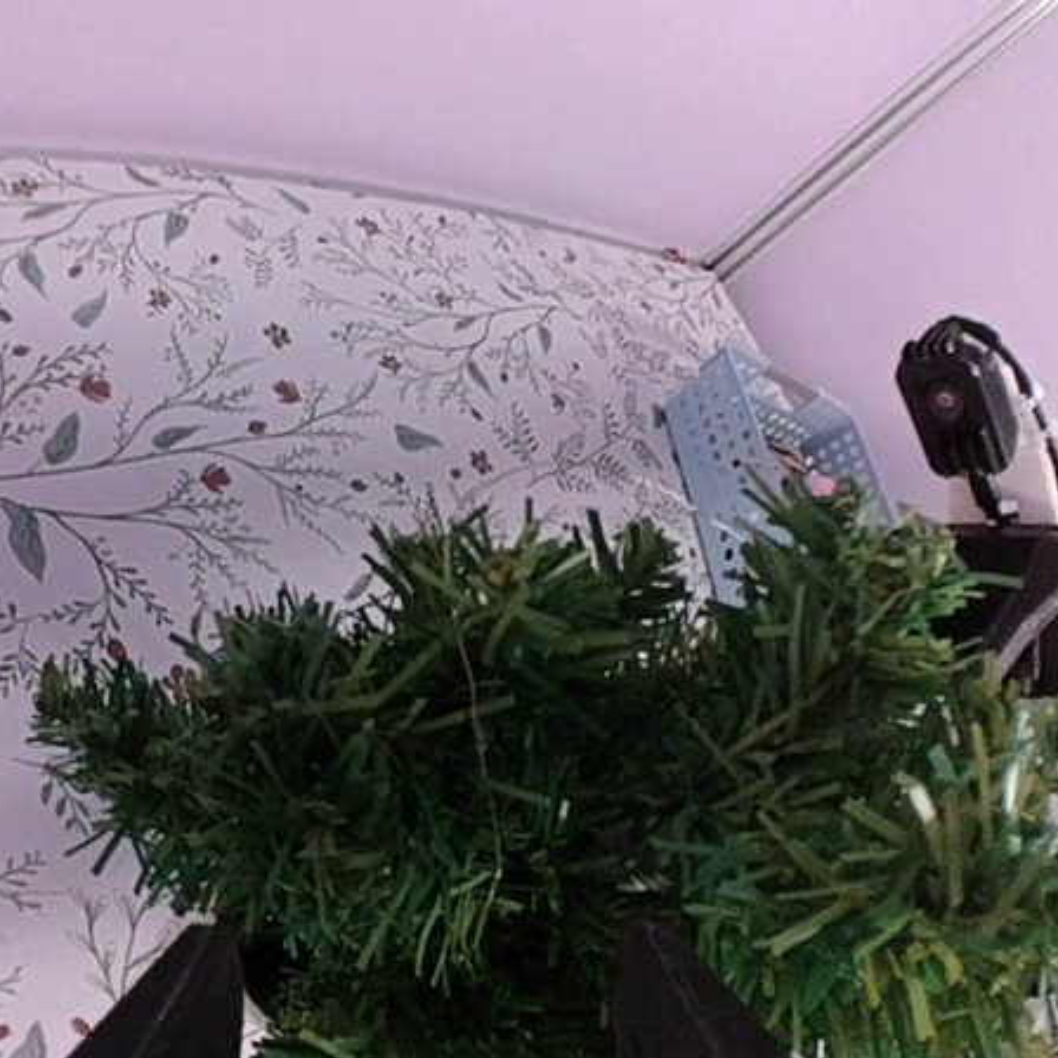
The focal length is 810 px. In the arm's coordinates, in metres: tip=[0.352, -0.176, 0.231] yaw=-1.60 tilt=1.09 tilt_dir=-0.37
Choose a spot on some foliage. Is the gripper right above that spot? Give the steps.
Foliage: at (438, 785)
Spot straight below the gripper: (315, 968)
Offset right in the picture ~ 0.014 m
Offset up in the picture ~ 0.030 m
Picture right, in the arm's axes = (cos(yaw), sin(yaw)) = (cos(-1.60), sin(-1.60)) = (-0.029, -1.000)
Picture up, in the arm's axes = (-sin(yaw), cos(yaw)) = (1.000, -0.029)
Move = offset right * picture right + offset up * picture up = 0.014 * (-0.029, -1.000) + 0.030 * (1.000, -0.029) = (0.030, -0.015) m
Target = tip + move = (0.352, -0.176) + (0.030, -0.015) = (0.382, -0.191) m
Length of the move = sqrt(0.030**2 + (-0.015)**2) = 0.034 m
Lined up (within 0.02 m)? 0.034 >= 0.02, so no
